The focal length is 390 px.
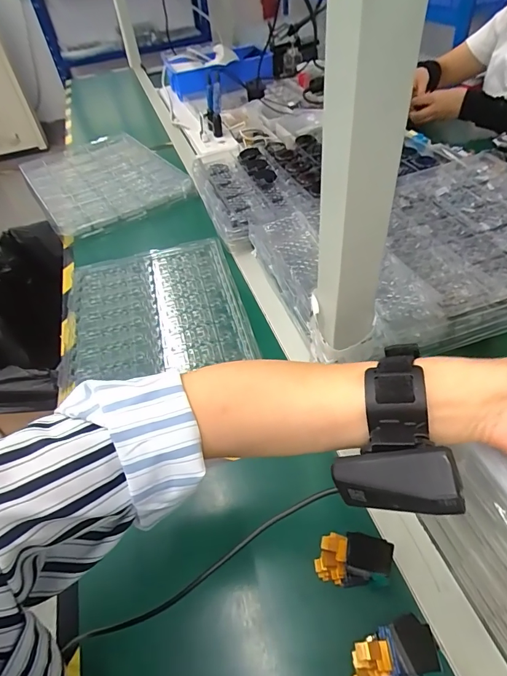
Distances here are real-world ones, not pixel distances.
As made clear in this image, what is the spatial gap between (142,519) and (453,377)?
0.723 feet

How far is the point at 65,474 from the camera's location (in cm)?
22.4

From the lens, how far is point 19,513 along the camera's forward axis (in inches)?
7.99

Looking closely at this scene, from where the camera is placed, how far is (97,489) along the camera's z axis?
234 millimetres

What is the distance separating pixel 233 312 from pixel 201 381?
31.7 cm

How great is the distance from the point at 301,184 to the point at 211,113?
382mm

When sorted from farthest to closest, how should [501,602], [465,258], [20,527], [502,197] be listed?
[502,197] → [465,258] → [501,602] → [20,527]

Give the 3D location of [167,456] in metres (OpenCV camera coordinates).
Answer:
(-0.055, 0.076, 0.251)

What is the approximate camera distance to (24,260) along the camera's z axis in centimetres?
110.6

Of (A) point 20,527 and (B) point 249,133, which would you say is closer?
(A) point 20,527

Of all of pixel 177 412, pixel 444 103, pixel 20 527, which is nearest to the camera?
pixel 20 527

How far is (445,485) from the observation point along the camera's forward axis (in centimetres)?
20.7

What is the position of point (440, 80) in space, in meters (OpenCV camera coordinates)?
(0.559, -0.770, 1.177)

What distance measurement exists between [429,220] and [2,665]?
0.672m

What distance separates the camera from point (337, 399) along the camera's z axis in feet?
0.816

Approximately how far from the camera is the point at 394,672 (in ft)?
0.912

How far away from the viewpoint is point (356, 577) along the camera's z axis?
0.339 meters

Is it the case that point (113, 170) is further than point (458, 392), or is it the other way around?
point (113, 170)

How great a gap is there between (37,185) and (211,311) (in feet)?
2.282

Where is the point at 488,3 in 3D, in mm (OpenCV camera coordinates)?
(970, -1381, 1626)

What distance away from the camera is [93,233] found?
793mm

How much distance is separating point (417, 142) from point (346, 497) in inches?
33.59

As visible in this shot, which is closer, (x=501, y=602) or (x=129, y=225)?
(x=501, y=602)
